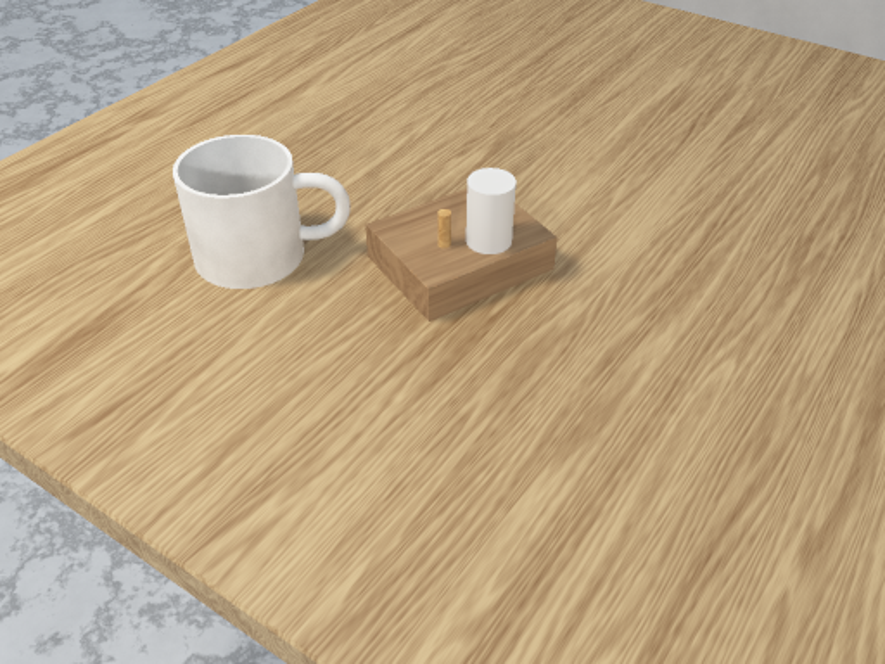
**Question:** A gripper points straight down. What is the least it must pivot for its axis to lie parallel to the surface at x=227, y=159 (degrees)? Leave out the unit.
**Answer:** 0

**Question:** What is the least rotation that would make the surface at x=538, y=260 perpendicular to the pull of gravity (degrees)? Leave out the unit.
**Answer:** 90

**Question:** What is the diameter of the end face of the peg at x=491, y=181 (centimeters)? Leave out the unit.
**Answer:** 3

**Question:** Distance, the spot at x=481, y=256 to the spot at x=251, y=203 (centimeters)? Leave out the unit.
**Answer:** 15

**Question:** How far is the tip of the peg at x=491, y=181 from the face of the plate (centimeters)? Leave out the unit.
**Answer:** 5

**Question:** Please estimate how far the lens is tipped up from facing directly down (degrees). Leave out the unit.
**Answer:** 47

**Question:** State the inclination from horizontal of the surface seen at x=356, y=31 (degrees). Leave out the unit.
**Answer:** 0

